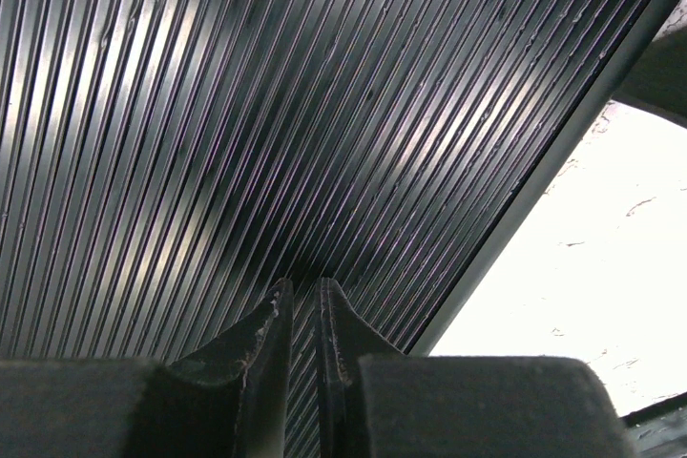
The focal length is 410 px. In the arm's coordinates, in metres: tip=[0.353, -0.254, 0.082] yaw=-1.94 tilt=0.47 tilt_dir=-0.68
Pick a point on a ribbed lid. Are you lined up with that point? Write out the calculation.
Ribbed lid: at (157, 143)
Going straight down, the gripper lands at: (302, 263)
Offset right in the picture ≈ -0.047 m
Offset up in the picture ≈ 0.049 m
Picture right, in the arm's axes = (cos(yaw), sin(yaw)) = (cos(-1.94), sin(-1.94)) = (-0.361, -0.933)
Picture up, in the arm's axes = (-sin(yaw), cos(yaw)) = (0.933, -0.361)
Move = offset right * picture right + offset up * picture up = -0.047 * (-0.361, -0.933) + 0.049 * (0.933, -0.361) = (0.063, 0.026) m
Target = tip + move = (0.353, -0.254) + (0.063, 0.026) = (0.416, -0.228) m
Length of the move = sqrt(0.063^2 + 0.026^2) = 0.068 m
Lined up (within 0.02 m)? 0.068 >= 0.02, so no
